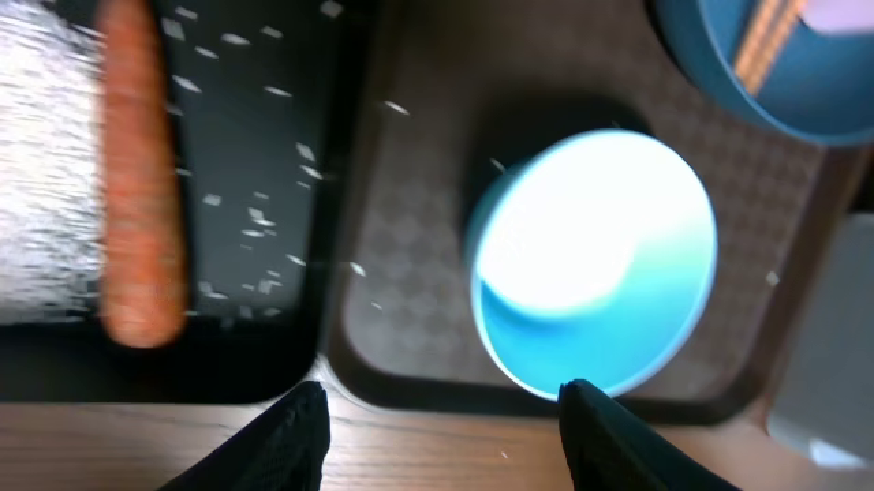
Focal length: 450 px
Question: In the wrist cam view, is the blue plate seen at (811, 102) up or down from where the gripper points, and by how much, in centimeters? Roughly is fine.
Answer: 4 centimeters up.

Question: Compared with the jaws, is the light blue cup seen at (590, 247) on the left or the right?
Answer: Right.

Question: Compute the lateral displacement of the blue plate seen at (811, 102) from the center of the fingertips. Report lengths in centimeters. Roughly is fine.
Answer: 20 centimeters right.

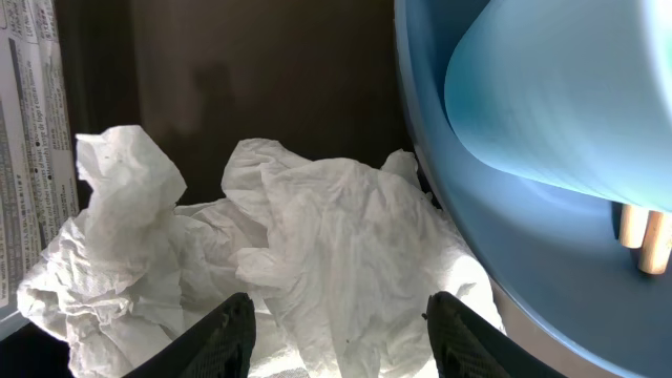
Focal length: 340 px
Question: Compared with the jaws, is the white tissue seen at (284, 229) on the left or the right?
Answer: Left.

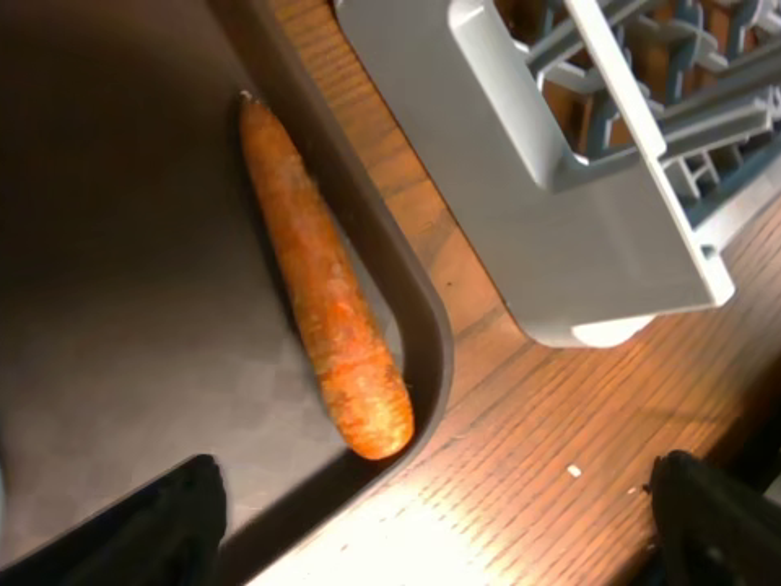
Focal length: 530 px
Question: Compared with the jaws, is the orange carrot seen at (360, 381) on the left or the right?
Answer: Left.

